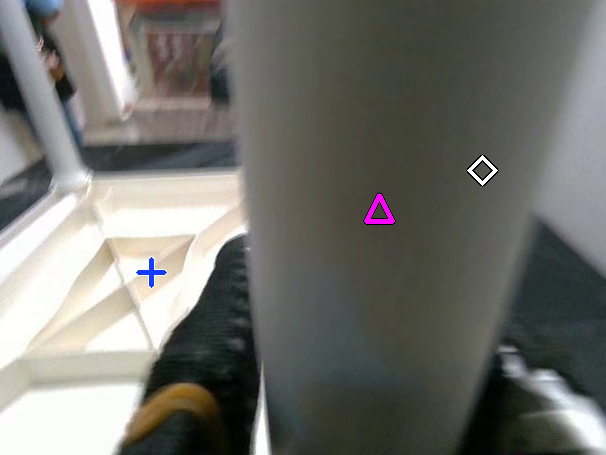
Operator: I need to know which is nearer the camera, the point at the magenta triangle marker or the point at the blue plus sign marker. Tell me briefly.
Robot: The point at the magenta triangle marker is closer.
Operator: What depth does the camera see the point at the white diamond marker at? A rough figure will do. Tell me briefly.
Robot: It's 50 mm away.
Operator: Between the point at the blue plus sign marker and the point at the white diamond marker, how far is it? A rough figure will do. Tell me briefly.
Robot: roughly 371 mm
